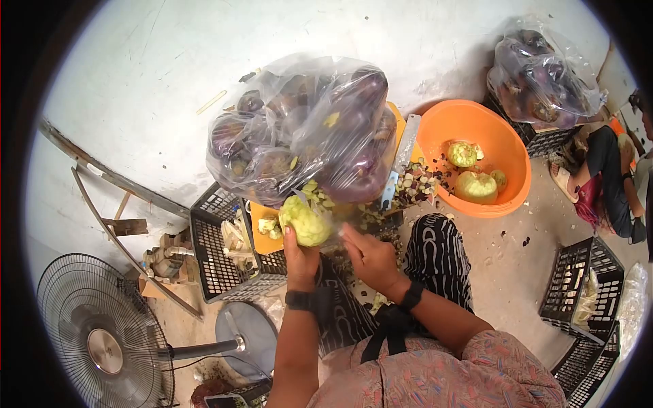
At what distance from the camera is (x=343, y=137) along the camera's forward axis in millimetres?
372

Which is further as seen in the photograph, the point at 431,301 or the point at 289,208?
the point at 289,208

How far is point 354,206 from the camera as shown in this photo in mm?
576

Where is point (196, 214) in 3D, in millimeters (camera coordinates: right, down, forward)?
(-711, -9, 813)

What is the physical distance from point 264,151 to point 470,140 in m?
0.885

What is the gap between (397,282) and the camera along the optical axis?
0.335 m

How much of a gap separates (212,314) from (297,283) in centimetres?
92.7

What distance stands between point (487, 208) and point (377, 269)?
47.8 cm

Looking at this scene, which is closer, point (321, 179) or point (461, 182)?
point (321, 179)

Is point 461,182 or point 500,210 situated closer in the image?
point 500,210

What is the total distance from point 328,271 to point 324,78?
423mm

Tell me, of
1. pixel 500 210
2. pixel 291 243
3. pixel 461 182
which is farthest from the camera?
pixel 461 182

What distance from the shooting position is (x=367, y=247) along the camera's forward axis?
0.338 metres

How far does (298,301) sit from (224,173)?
1.051 ft

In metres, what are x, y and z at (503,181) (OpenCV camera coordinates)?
(0.647, -0.140, 0.664)

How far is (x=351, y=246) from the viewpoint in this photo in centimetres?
35.7

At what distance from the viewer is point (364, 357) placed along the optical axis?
312 mm

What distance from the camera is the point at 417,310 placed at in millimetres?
314

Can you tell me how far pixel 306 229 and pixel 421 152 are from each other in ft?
1.350

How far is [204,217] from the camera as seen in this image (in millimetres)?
862

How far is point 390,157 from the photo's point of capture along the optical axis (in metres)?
0.548

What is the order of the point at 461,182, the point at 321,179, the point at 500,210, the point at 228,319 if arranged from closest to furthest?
the point at 321,179 → the point at 500,210 → the point at 461,182 → the point at 228,319

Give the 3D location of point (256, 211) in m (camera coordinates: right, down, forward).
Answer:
(-0.296, -0.015, 0.656)
